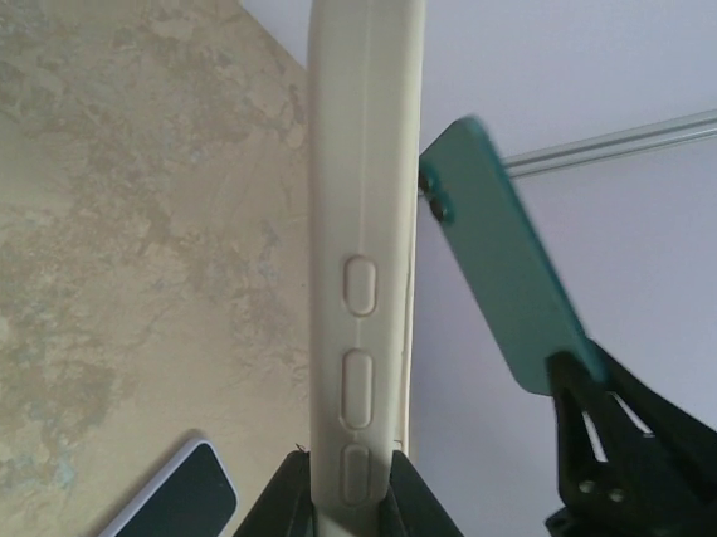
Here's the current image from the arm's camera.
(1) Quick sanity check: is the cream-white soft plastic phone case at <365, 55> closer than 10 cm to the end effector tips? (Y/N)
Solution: Y
